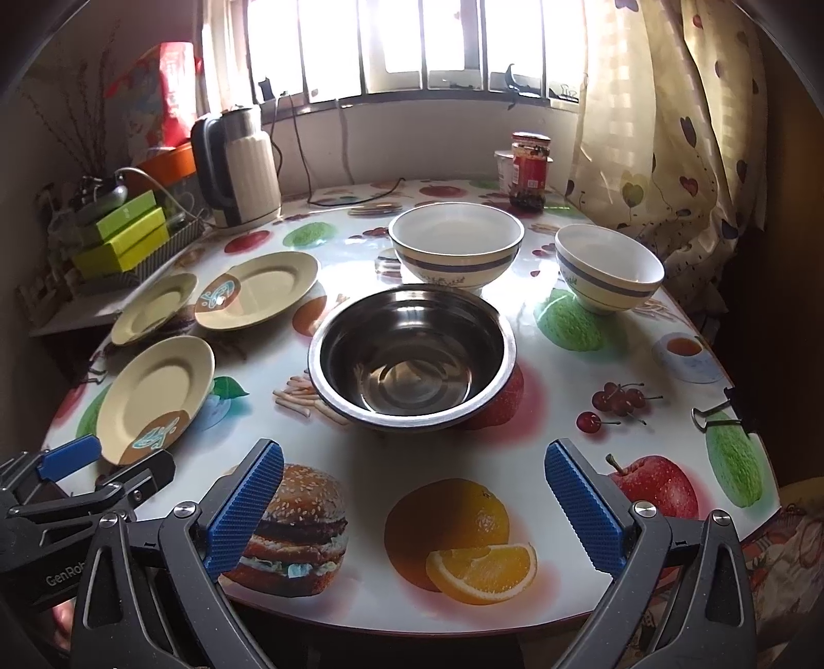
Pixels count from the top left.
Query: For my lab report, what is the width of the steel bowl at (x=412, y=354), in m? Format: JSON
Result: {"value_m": 0.128}
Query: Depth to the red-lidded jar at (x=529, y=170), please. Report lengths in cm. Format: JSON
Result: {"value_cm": 43.6}
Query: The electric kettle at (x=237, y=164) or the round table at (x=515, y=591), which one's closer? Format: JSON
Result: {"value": "round table"}
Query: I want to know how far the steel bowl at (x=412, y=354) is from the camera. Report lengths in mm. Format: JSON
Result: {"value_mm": 236}
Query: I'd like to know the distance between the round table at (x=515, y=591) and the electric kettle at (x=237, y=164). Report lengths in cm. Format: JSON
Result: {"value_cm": 65.0}
